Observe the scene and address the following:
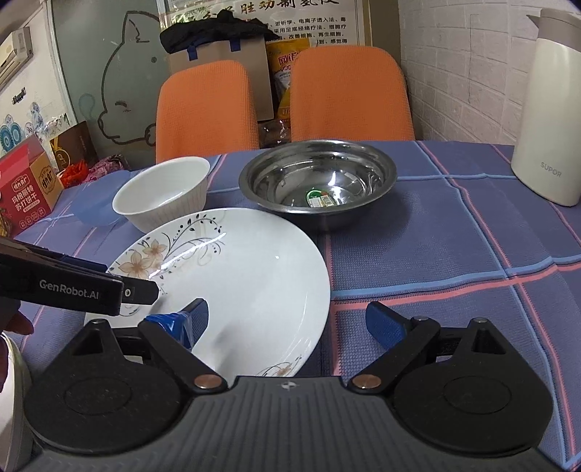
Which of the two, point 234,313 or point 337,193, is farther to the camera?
point 337,193

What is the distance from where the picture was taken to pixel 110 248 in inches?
10.24

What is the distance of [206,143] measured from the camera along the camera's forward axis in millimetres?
785

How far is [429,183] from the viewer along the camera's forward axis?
28.0cm

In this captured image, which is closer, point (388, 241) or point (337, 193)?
point (388, 241)

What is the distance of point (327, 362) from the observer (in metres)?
0.15

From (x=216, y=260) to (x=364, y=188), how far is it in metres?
0.15

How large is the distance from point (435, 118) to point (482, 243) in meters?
0.80

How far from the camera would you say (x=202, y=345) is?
0.16m

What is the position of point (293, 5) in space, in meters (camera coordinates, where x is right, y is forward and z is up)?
(0.014, 0.862, 1.003)

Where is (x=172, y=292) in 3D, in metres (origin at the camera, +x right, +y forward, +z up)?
(-0.095, 0.202, -0.045)

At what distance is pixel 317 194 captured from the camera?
0.906 feet

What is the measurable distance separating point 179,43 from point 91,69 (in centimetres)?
76.5

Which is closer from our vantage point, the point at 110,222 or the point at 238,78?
the point at 110,222

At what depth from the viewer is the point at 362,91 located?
2.325ft

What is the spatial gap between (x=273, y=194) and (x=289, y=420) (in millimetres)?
235

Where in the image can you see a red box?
(25,185)

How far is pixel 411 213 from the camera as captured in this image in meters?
0.24

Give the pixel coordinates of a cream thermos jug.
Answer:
(548,120)

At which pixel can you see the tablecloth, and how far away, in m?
[454, 254], 0.196 m
